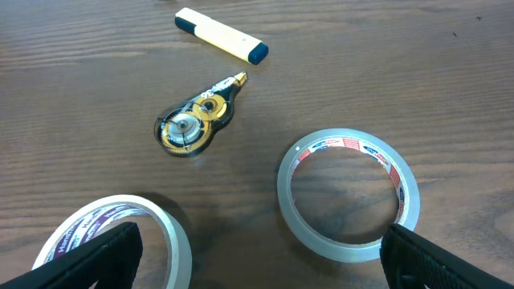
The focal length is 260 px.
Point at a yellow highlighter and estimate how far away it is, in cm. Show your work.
Position in the image: (221, 36)
Edges: (215, 46), (226, 24)
Apparent size = √((226 - 215)² + (46 - 24)²) = 25 px
Actual size ≈ 2.5 cm
Distance = focal length · actual size / apparent size = 260 · 2.5 / 25 = 26.0 cm
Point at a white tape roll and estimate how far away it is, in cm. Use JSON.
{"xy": [178, 247], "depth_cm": 15.6}
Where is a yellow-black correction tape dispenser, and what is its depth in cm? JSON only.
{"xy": [193, 120], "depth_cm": 21.6}
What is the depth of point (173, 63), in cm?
26.9
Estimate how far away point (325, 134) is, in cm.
20.2
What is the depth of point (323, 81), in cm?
24.0
